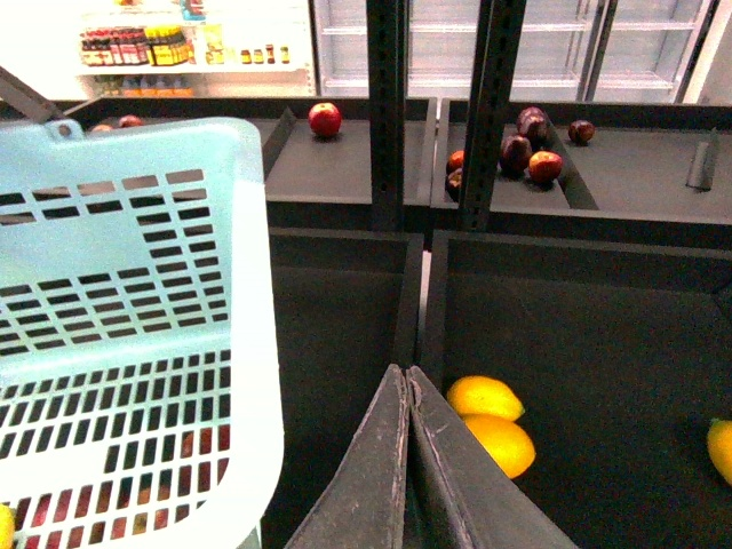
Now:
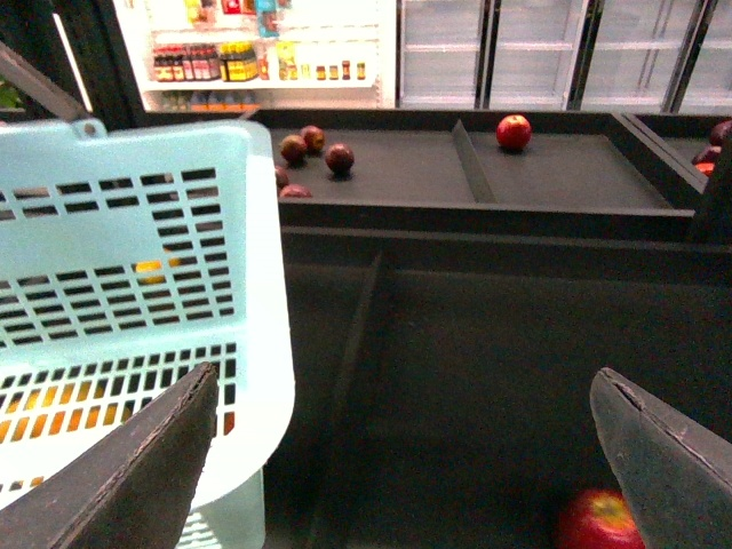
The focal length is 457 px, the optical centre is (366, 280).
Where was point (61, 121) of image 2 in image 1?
[33, 123]
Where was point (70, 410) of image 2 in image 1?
[58, 424]
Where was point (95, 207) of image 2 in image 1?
[75, 213]
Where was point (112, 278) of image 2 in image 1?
[98, 286]
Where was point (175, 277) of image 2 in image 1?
[164, 283]
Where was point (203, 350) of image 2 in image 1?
[196, 358]
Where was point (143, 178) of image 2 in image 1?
[125, 182]
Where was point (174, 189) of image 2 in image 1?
[159, 192]
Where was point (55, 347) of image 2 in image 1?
[42, 357]
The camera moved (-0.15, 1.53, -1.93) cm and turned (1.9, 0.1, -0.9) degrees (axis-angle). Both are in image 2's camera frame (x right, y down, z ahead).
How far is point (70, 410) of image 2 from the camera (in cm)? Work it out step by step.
Same point in image 1: (58, 424)
Lens distortion: small
Corrected for the turn = (58, 424) rotated by (-1.9, -0.1, 0.9) degrees = (51, 436)
Shift in y = 436 − 410 = 26 px
Pixels from centre = 436 − 280 = 156 px
Depth = (focal length × move down − pixels from centre × move ahead) ÷ shift = (457 × 1.53 − 156 × (-1.93)) ÷ 26 = (699.21 − (-301.08)) ÷ 26 = 1000.29 ÷ 26 = 38.5 cm
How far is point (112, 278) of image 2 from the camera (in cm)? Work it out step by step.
Same point in image 1: (98, 286)
Lens distortion: small
Corrected for the turn = (98, 286) rotated by (-1.9, -0.1, 0.9) degrees = (97, 297)
Shift in y = 297 − 278 = 19 px
Pixels from centre = 297 − 280 = 17 px
Depth = (focal length × move down − pixels from centre × move ahead) ÷ shift = (457 × 1.53 − 17 × (-1.93)) ÷ 19 = (699.21 − (-32.81)) ÷ 19 = 732.02 ÷ 19 = 38.5 cm
